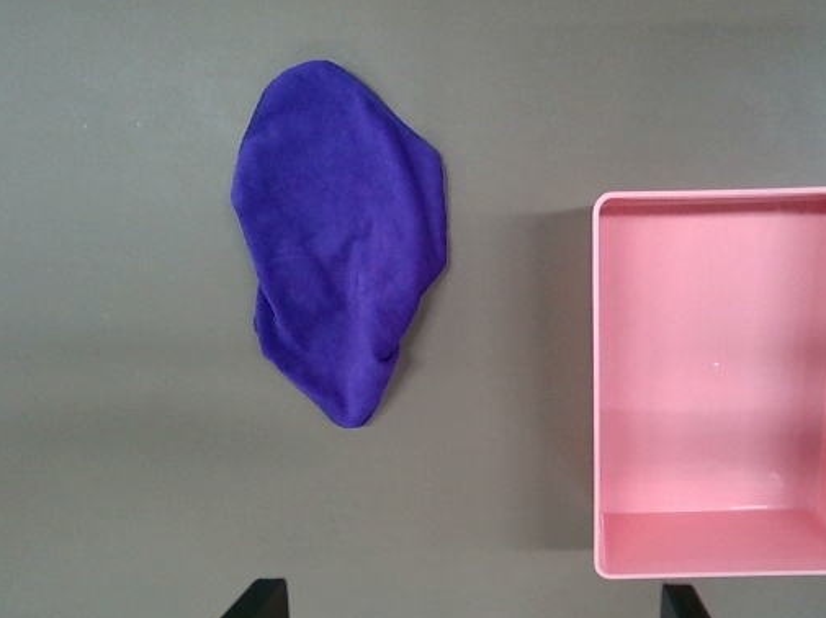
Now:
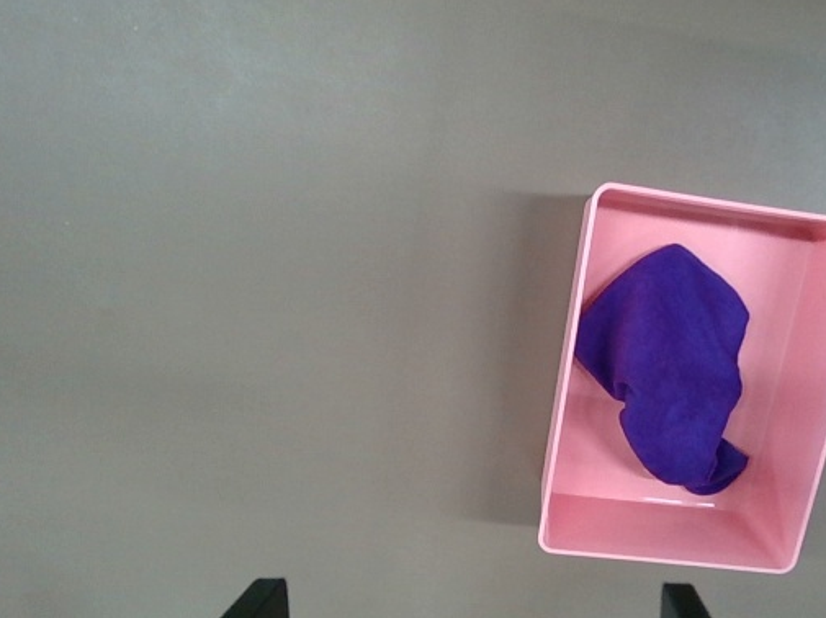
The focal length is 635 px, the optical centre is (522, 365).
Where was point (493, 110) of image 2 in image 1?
[485, 137]
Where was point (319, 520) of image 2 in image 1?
[380, 568]
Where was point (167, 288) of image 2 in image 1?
[203, 363]
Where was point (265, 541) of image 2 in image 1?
[332, 595]
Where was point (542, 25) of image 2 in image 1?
[520, 43]
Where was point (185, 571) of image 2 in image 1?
out of view
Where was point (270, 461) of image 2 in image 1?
[324, 516]
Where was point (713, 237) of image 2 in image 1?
[735, 227]
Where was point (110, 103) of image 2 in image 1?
[126, 198]
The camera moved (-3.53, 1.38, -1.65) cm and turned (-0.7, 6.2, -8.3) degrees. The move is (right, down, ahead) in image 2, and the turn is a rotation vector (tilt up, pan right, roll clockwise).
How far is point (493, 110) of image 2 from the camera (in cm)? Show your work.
Match in image 1: (485, 137)
Lens distortion: small
Without the rotation = (485, 137) rotated by (0.7, -6.2, 8.3) degrees = (450, 118)
Shift in x = 450 - 493 = -43 px
Pixels from centre = 450 - 522 = -72 px
Depth = (focal length × move right - pixels from centre × move ahead) / shift = (635 × (-3.53) - (-72) × (-1.65)) / (-43) = (-2241.55 - 118.8) / (-43) = -2360.35 / (-43) = 54.9 cm
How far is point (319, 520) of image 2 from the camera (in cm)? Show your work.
Match in image 1: (380, 568)
Lens distortion: small
Without the rotation = (380, 568) rotated by (0.7, -6.2, 8.3) degrees = (278, 538)
Shift in x = 278 - 319 = -41 px
Pixels from centre = 278 - 522 = -244 px
Depth = (focal length × move right - pixels from centre × move ahead) / shift = (635 × (-3.53) - (-244) × (-1.65)) / (-41) = (-2241.55 - 402.6) / (-41) = -2644.15 / (-41) = 64.5 cm
